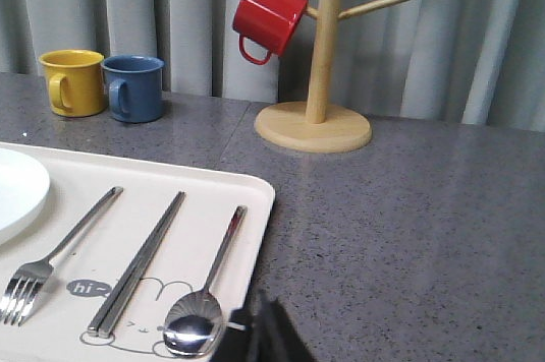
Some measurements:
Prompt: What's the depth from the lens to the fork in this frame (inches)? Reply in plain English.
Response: From where the picture was taken, the fork is about 13.5 inches away.

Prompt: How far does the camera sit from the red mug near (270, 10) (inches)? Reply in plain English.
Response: The red mug near (270, 10) is at a depth of 22.4 inches.

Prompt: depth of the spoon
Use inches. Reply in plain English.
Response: The depth of the spoon is 12.9 inches.

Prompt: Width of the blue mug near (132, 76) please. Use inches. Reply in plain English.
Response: The blue mug near (132, 76) is roughly 2.7 inches across.

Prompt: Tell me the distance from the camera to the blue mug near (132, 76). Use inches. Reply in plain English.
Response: Looking through the camera, the blue mug near (132, 76) is about 23.6 inches away.

